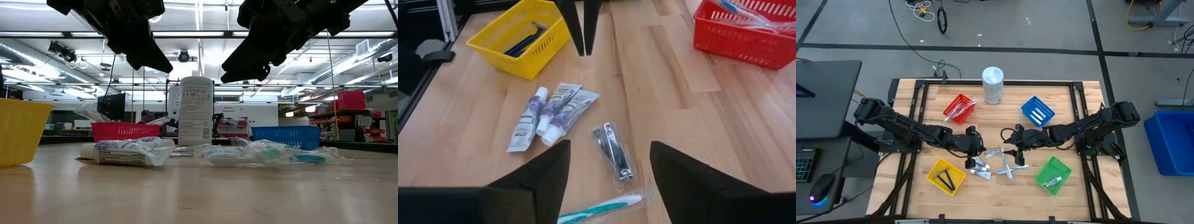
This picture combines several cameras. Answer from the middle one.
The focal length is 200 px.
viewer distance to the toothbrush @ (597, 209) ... 0.198 m
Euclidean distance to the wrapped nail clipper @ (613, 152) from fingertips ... 0.130 m
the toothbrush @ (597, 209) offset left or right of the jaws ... left: 0.009 m
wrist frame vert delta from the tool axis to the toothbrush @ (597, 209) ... down: 0.103 m
